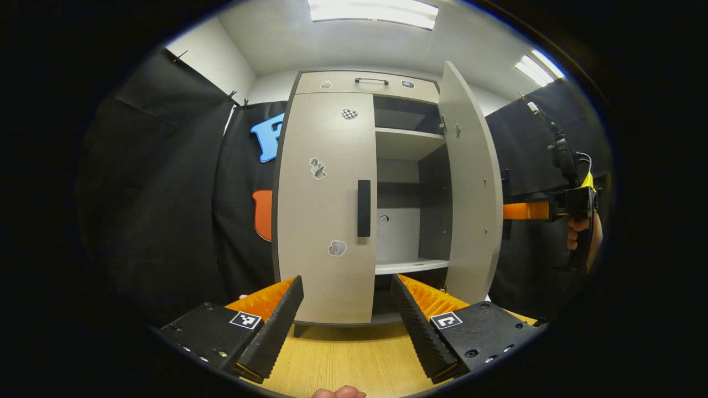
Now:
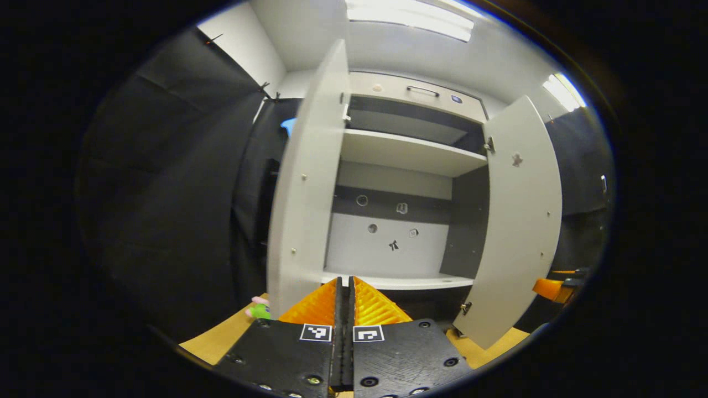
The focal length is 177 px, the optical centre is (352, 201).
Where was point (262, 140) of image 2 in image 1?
[234, 146]
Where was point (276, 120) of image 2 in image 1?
[246, 126]
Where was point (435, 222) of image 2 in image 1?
[405, 206]
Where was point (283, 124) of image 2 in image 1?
[253, 129]
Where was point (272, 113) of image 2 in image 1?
[242, 120]
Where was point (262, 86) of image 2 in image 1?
[230, 95]
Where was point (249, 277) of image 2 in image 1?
[237, 278]
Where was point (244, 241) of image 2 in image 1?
[230, 244]
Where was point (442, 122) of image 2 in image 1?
[396, 111]
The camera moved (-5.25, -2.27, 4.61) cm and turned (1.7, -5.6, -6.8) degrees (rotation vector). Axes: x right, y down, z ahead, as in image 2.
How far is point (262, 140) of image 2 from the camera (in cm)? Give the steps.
Match in image 1: (234, 146)
Lens distortion: too large to triangulate
Depth by eye ≈ 85.8 cm
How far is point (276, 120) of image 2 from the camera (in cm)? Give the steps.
Match in image 1: (246, 126)
Lens distortion: too large to triangulate
Depth by eye ≈ 90.0 cm
